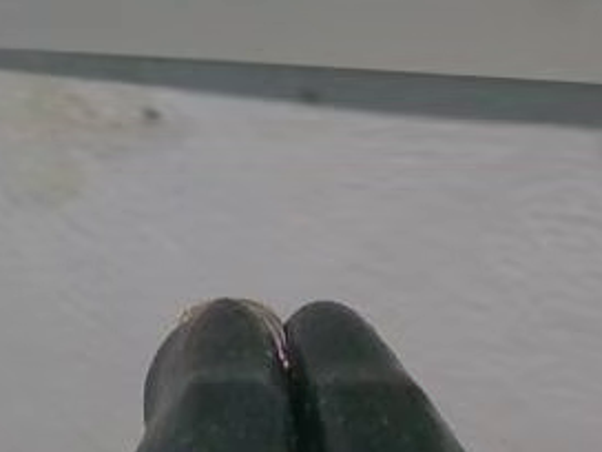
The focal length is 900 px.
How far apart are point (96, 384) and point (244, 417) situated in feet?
0.84

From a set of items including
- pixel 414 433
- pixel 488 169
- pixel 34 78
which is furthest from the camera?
pixel 34 78

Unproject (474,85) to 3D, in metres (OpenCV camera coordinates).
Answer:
(0.042, -0.034, 0.225)

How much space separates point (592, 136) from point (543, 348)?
58mm

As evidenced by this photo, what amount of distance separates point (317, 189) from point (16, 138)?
0.11 m

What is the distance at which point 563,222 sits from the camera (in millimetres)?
229

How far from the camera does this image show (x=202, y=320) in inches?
3.63

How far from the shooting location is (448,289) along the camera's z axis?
24.7cm

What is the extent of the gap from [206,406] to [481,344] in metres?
0.19

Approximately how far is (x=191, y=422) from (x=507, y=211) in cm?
17.5

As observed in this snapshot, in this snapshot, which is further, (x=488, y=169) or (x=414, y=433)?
(x=488, y=169)

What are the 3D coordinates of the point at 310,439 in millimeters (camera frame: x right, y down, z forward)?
(1, 18, 73)

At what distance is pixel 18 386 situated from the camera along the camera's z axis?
33.1 cm

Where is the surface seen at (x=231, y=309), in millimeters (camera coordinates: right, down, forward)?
(-7, 9, 95)

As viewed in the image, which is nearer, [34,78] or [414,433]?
[414,433]

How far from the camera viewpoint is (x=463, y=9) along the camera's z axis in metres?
0.22

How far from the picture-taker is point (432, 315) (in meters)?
0.25

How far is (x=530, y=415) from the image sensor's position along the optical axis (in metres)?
0.25

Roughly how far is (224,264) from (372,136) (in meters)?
0.06

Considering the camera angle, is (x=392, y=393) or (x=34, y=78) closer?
(x=392, y=393)

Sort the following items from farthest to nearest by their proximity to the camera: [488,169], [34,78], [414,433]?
[34,78] > [488,169] > [414,433]

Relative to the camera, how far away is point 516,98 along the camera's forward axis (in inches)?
8.76

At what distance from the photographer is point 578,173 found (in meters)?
0.22
